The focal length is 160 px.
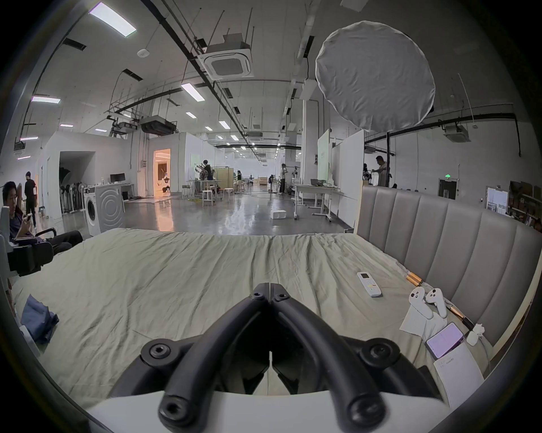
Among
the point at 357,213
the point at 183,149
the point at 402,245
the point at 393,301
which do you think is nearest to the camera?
the point at 393,301

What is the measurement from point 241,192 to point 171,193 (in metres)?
3.29

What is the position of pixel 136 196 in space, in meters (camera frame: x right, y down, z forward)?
(-5.968, -0.877, 5.446)

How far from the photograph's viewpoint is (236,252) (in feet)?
2.50

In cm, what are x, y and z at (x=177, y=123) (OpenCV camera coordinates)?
(-438.8, -434.6, 584.6)

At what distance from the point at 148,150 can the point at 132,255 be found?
8.08 m

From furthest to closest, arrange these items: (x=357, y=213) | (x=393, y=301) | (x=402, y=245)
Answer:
1. (x=357, y=213)
2. (x=402, y=245)
3. (x=393, y=301)

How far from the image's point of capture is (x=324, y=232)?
101.91 inches

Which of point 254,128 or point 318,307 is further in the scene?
point 254,128

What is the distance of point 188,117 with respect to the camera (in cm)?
591.2

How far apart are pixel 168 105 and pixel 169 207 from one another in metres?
4.80

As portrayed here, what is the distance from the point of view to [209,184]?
605.5 cm

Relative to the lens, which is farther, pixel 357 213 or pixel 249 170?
pixel 249 170

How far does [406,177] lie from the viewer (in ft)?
19.91

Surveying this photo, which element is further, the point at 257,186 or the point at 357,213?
the point at 257,186

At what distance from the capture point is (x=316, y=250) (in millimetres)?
800

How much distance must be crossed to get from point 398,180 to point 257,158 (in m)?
7.50

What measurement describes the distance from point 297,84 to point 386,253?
659.2cm

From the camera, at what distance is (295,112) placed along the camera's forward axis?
608.0 centimetres

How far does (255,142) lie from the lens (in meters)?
7.26

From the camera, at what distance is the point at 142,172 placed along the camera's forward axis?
5606 millimetres

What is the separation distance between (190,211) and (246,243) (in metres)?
3.60

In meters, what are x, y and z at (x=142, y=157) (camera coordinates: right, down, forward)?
(-5.920, -2.706, 5.458)
